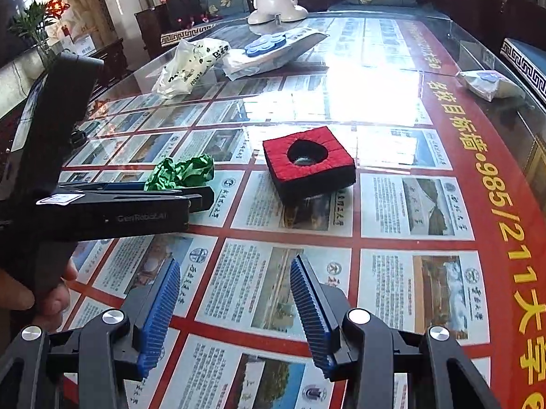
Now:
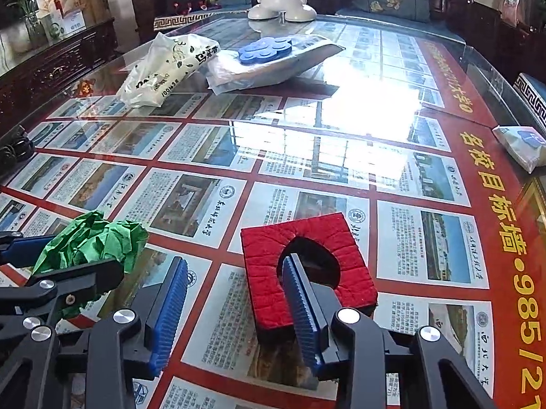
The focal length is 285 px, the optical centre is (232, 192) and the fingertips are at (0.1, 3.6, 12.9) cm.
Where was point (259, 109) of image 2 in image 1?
[266, 87]
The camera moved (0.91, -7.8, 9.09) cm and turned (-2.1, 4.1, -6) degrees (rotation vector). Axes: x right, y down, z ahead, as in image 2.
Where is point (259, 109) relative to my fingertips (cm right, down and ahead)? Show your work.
Same point in image 1: (266, 87)
Lens distortion: too large to triangulate
Depth ≈ 33.5 cm
Right of the camera ≈ 3.2 cm
Down from the camera ≈ -10.0 cm
Offset = (right, down, depth) - fingertips = (3.2, -10.0, 33.5) - (0.1, 3.6, 12.9) = (3.1, -13.6, 20.6) cm
Would the fingertips close on that exact spot? no
